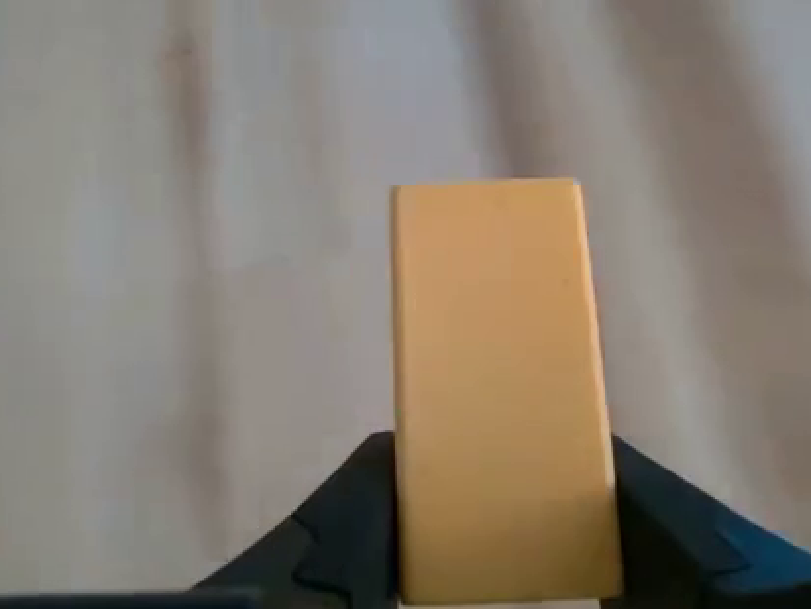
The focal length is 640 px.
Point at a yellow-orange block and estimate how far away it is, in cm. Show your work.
Position in the image: (501, 417)
Opposite edges: (489, 181), (512, 601)
Apparent size = √((512 - 489)² + (601 - 181)²) = 421 px
True size ≈ 5.8 cm
Distance = focal length × true size / apparent size = 640 × 5.8 / 421 = 8.8 cm
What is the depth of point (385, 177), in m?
0.200
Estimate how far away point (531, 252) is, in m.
0.090
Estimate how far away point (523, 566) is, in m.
0.080
